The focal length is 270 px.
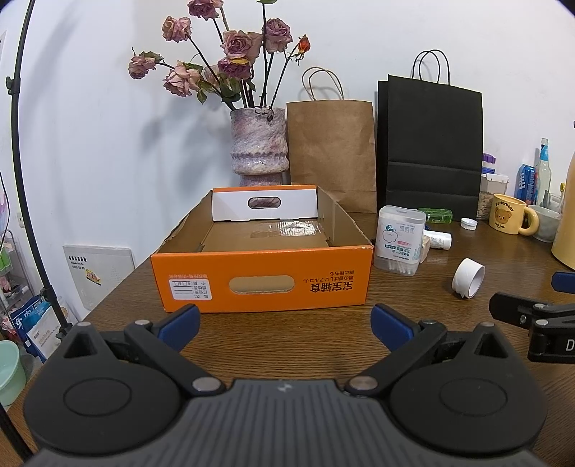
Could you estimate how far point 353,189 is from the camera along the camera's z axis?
0.610 meters

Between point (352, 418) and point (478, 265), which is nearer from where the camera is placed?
point (352, 418)

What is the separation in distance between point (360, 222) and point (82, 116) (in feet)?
3.215

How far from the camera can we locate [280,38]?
1.324ft

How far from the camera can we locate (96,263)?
34.59 inches

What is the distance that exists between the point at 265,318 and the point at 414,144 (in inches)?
19.61

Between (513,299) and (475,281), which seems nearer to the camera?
(513,299)

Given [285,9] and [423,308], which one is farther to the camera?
[285,9]

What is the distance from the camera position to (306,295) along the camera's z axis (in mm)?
273

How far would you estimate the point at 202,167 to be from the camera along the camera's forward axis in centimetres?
71.4

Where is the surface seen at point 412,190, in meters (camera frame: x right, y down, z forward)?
(0.286, -0.113, 0.557)

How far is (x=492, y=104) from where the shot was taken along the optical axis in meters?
0.538

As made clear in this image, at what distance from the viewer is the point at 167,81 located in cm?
41.6

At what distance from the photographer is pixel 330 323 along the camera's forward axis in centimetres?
26.2

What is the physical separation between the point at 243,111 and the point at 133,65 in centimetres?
29.0

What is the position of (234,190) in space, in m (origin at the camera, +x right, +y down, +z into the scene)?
(-0.110, -0.106, 0.558)

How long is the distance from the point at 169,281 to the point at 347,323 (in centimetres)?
18.7

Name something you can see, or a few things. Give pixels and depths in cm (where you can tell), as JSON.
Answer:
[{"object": "white ring-shaped roll", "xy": [468, 277]}, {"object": "black paper bag", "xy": [433, 144], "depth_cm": 51.9}, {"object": "black lamp pole", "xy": [17, 161]}, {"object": "clear cotton-swab container", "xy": [399, 241]}, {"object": "open orange cardboard box", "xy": [262, 280], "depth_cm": 27.2}, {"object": "brown paper bag", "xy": [332, 155], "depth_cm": 59.8}]
